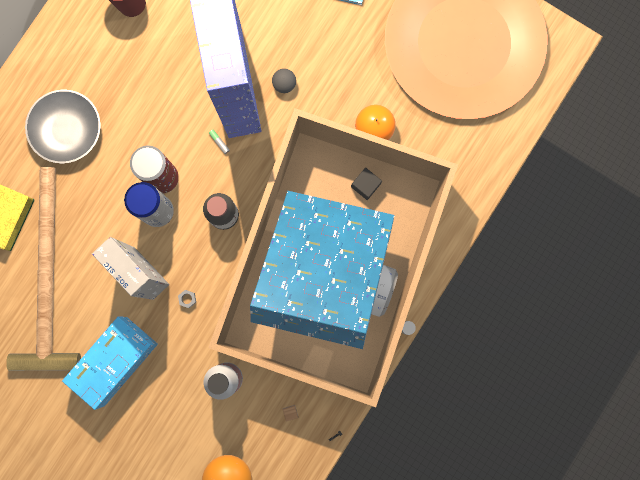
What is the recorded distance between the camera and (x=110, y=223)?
1.426 m

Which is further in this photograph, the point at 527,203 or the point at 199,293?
the point at 527,203

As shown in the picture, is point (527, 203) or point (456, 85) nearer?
point (456, 85)

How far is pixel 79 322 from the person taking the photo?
1.411 metres

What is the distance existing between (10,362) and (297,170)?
1.788 ft

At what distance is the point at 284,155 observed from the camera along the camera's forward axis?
132.3 cm

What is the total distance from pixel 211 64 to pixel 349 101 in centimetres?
35.1

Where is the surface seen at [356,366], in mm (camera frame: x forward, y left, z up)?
(1403, -58, -202)

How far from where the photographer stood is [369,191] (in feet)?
4.578

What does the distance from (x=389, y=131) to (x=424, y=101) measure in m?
0.089

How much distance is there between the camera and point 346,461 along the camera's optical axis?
2.249 metres

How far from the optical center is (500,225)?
2.311 meters

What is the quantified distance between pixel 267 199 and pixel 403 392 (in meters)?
1.099

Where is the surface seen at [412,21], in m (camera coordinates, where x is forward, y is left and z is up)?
(1.453, -0.153, 0.361)

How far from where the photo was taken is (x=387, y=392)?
2267 millimetres

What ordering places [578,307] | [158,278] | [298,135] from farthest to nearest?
[578,307], [298,135], [158,278]

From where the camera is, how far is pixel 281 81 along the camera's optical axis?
1411 millimetres
